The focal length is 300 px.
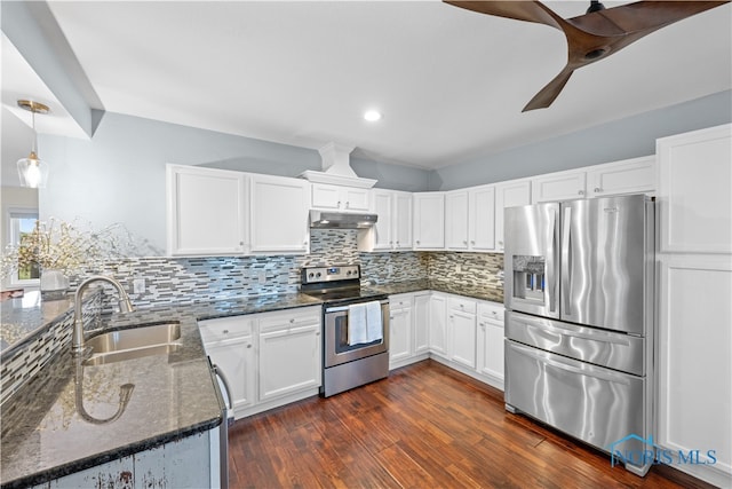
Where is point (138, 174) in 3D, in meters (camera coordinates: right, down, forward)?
(-1.94, -0.60, 2.57)

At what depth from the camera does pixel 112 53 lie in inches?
66.7

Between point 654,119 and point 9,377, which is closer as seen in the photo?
point 9,377

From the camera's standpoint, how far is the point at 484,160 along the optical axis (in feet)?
12.6

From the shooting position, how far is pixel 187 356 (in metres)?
1.53

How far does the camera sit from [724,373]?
1771mm

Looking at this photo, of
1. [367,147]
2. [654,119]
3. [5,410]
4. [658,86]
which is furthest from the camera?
[367,147]

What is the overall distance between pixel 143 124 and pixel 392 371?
345 centimetres

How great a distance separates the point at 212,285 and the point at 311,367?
3.97 feet

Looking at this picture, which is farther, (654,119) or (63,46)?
(654,119)

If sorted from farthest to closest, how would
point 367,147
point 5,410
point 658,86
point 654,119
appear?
point 367,147, point 654,119, point 658,86, point 5,410

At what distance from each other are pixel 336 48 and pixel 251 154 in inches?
69.9

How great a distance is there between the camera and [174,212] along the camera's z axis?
2.44 metres

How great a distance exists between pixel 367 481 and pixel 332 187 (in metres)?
2.54

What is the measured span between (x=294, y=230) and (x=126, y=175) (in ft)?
4.75

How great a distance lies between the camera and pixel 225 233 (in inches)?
104

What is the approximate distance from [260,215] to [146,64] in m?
1.33

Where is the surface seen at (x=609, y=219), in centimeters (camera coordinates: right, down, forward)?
(167, -17, 206)

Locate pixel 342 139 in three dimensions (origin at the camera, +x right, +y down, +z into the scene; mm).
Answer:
(-245, -1099, 3143)

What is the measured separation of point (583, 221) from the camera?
217 cm

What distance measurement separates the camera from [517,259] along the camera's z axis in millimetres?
2613

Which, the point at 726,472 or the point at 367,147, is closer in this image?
the point at 726,472

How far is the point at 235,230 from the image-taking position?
2.69 m
